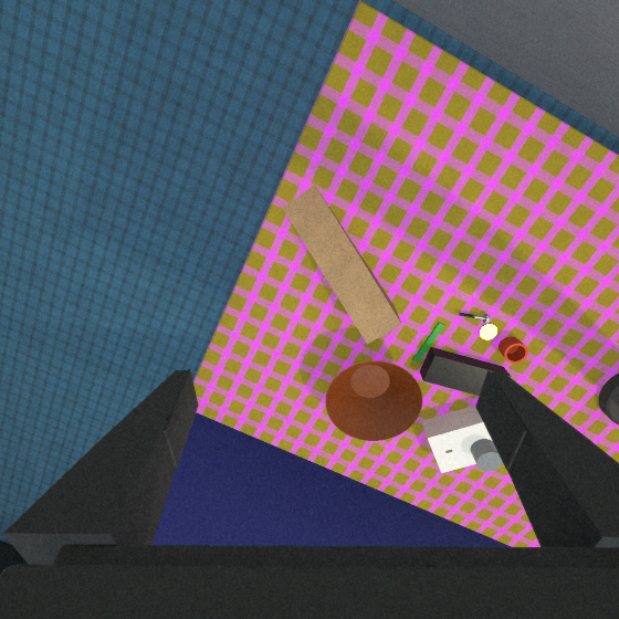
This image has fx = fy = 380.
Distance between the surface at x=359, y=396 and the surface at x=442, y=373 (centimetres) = 12
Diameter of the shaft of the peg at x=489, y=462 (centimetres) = 4
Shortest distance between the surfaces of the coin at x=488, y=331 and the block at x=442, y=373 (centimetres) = 3
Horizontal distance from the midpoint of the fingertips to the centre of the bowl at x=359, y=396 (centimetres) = 24
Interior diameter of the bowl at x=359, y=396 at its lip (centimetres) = 13
